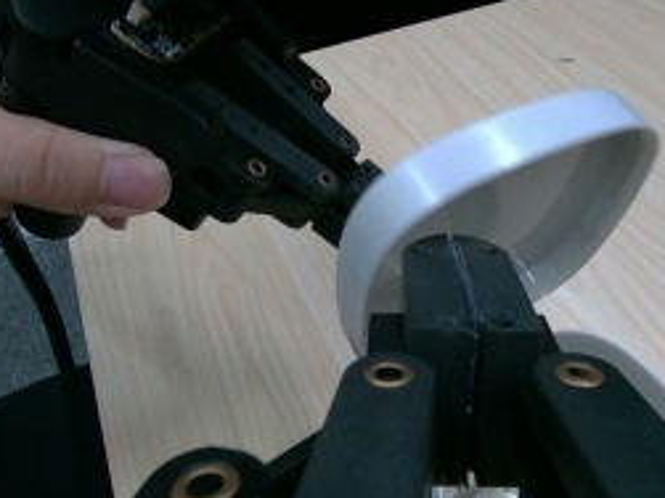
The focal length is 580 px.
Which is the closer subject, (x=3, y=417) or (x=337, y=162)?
(x=337, y=162)

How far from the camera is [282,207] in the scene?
0.541ft

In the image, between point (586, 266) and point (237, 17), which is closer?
point (237, 17)

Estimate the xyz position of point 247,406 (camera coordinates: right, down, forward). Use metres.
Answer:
(-0.037, 0.071, 0.267)

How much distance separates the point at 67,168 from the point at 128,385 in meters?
0.162

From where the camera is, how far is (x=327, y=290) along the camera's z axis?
30.6 cm

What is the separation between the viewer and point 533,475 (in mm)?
72

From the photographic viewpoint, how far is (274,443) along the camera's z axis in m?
0.254

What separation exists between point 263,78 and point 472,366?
0.122 metres

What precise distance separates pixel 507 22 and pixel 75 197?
436 millimetres

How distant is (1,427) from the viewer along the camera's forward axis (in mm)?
335

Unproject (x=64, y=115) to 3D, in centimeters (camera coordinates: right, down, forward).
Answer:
(-6.4, -3.2, 14.6)

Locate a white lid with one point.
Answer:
(502, 189)

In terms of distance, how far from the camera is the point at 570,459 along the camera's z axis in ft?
0.189

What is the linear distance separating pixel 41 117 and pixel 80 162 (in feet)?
0.055

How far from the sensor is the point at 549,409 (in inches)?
2.52

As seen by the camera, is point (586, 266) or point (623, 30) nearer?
point (586, 266)

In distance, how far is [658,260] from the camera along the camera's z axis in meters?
0.297
